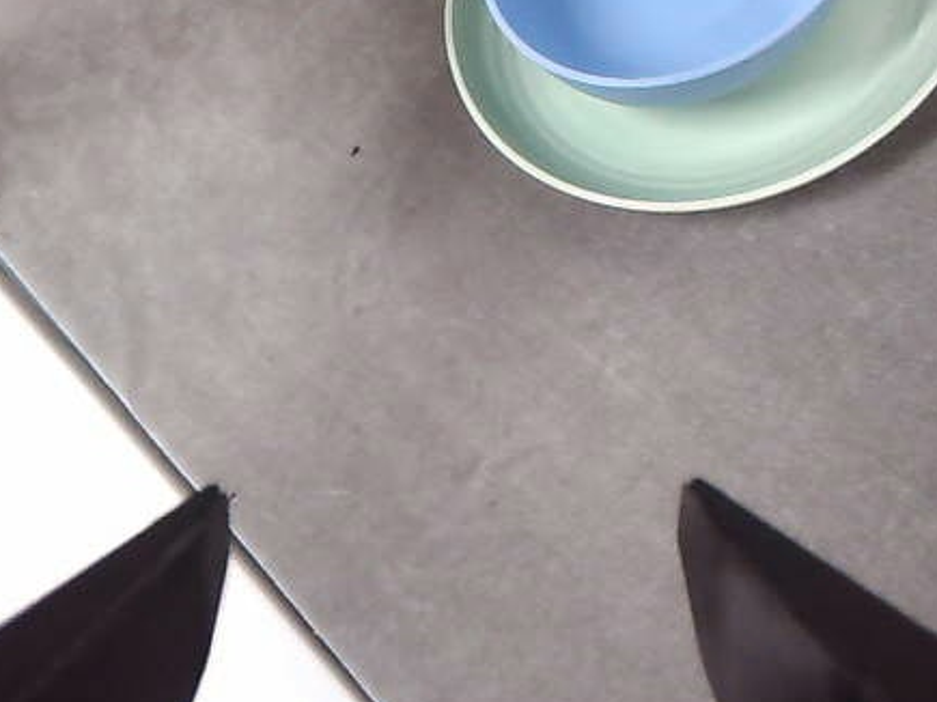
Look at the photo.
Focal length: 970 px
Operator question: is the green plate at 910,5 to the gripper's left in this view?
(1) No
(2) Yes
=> (1)
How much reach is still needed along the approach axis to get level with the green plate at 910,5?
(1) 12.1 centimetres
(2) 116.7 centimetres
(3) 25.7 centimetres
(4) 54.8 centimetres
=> (3)
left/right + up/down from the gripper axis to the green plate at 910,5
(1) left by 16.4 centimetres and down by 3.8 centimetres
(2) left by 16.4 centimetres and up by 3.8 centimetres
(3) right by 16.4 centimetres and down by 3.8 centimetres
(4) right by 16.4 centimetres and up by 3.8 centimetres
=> (4)
